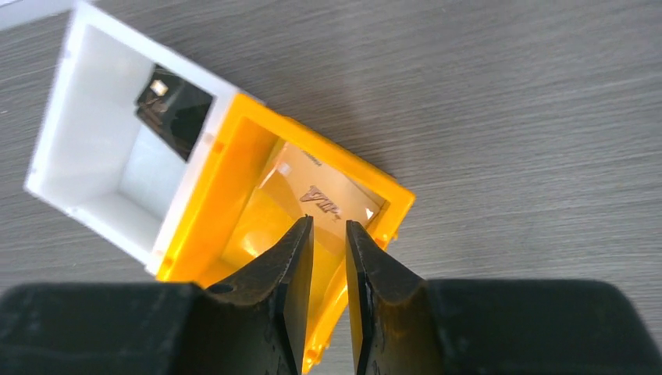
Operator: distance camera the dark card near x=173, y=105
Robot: Approximately 27.1 centimetres
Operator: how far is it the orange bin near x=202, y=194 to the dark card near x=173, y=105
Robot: Approximately 10.2 centimetres
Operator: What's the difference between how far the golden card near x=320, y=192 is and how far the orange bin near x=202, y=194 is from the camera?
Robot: Approximately 4.5 centimetres
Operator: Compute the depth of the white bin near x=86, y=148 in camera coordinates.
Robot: Approximately 26.7 centimetres
